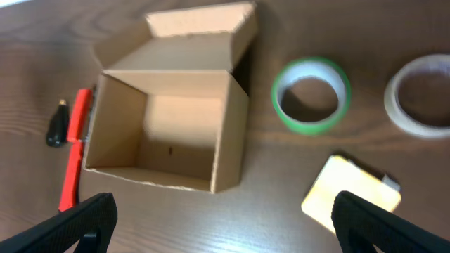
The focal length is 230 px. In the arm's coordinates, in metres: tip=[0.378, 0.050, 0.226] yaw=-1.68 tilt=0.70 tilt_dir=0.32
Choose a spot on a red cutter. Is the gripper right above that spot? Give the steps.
Red cutter: at (83, 100)
Going straight down, the gripper lands at: (280, 183)
Gap right in the image ≈ -0.347 m
Gap up in the image ≈ 0.142 m
Image right, in the arm's axes = (cos(yaw), sin(yaw)) = (cos(-1.68), sin(-1.68)) = (-0.109, -0.994)
Image up, in the arm's axes = (-sin(yaw), cos(yaw)) = (0.994, -0.109)
Move = gap right × image right + gap up × image up = -0.347 × (-0.109, -0.994) + 0.142 × (0.994, -0.109) = (0.179, 0.329) m
New position = tip + move = (0.378, 0.050) + (0.179, 0.329) = (0.557, 0.379) m
Length of the move = √(0.179² + 0.329²) = 0.375 m
Lined up (within 0.02 m)? 0.375 ≥ 0.02, so no
